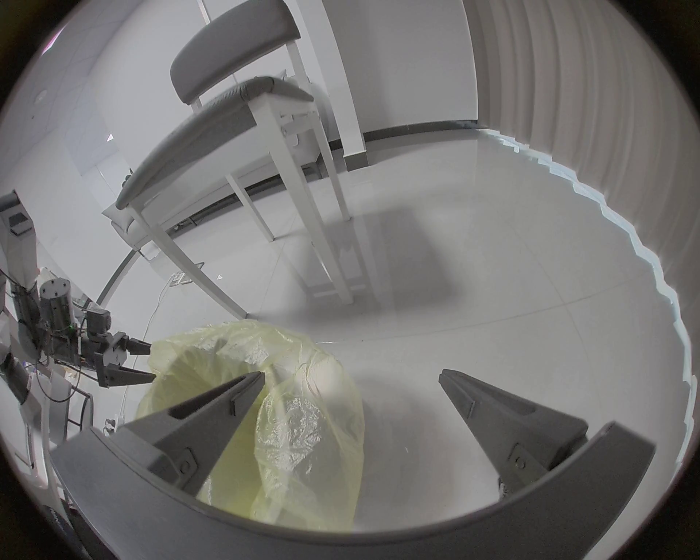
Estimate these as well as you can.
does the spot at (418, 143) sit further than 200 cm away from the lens No
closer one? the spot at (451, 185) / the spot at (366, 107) spot at (451, 185)
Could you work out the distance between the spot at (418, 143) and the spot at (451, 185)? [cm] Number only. 77.4
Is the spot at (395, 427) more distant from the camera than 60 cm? No
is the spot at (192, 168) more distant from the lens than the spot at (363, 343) No
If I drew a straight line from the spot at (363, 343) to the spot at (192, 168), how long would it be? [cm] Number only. 43.1
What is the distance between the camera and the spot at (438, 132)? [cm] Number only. 131.4
